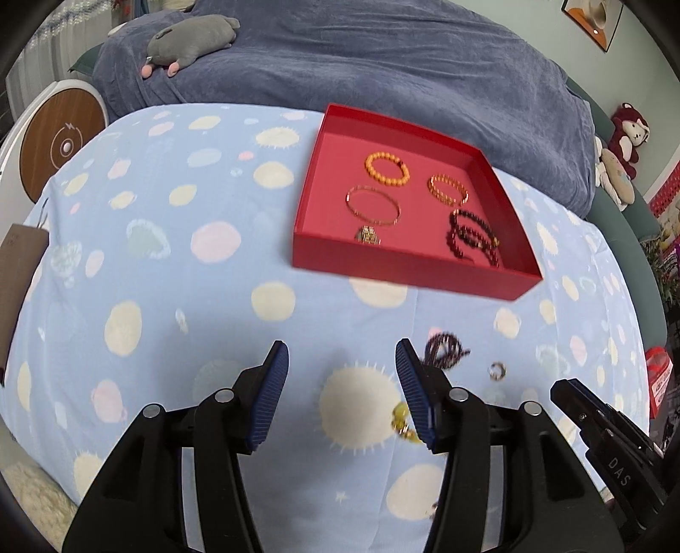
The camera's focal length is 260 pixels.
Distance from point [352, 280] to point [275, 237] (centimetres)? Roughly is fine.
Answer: 8 centimetres
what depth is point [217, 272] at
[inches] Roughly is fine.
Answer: 8 inches
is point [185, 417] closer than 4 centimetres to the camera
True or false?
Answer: false
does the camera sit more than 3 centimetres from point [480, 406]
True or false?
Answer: true
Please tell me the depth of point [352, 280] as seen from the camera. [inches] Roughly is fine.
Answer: 9 inches
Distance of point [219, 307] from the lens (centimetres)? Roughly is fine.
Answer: 19 centimetres
